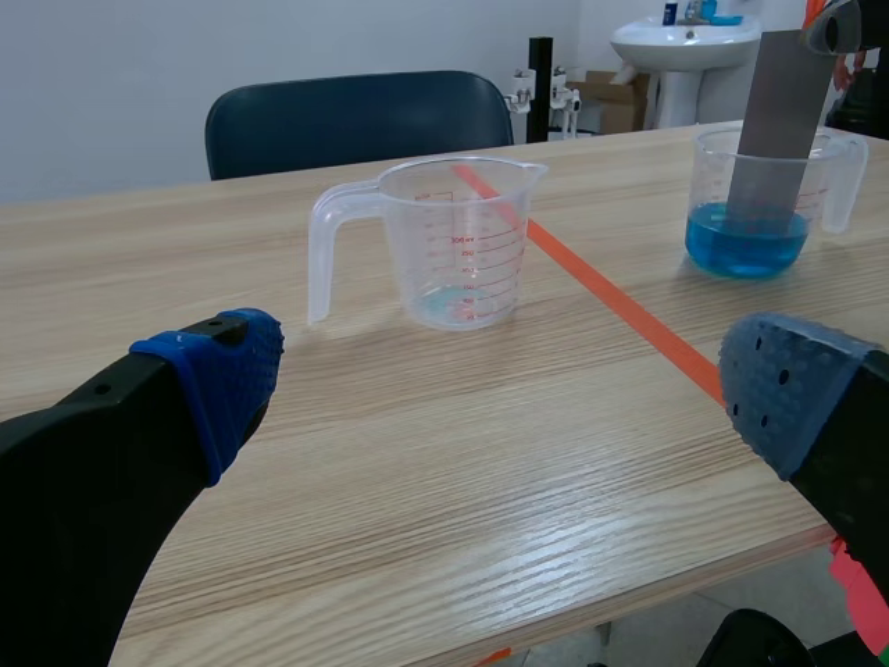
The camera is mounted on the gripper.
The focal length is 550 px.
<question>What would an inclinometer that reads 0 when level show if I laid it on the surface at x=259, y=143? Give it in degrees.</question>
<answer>63</answer>
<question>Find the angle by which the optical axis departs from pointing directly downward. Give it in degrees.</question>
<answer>57</answer>
